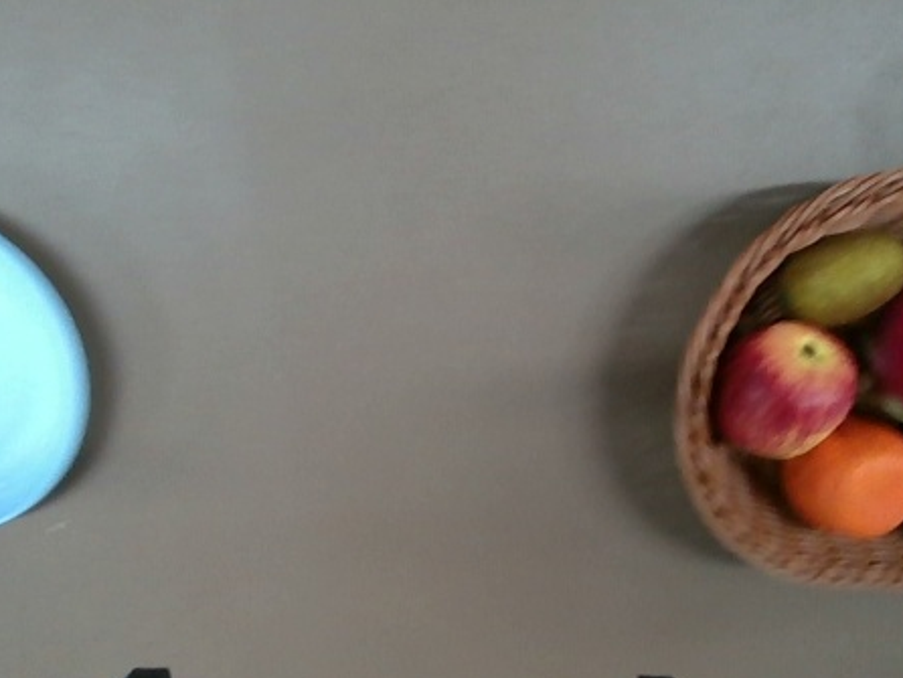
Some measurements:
> In this photo, would you say the yellow fruit located at 845,274 is down or up from the apple?
up
> Does the width of the apple fall short of 4cm? Write 1 for yes and 0 for no.
0
